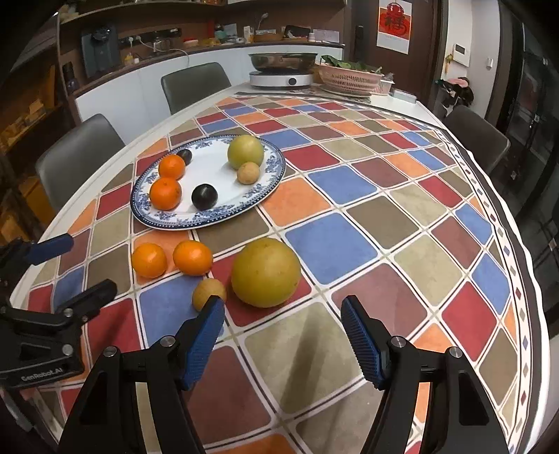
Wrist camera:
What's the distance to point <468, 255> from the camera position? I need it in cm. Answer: around 19.1 cm
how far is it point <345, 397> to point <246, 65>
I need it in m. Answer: around 2.235 m
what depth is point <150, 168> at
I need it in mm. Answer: around 285 mm
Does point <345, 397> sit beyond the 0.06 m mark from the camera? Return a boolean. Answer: true
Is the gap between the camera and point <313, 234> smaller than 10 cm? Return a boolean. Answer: false
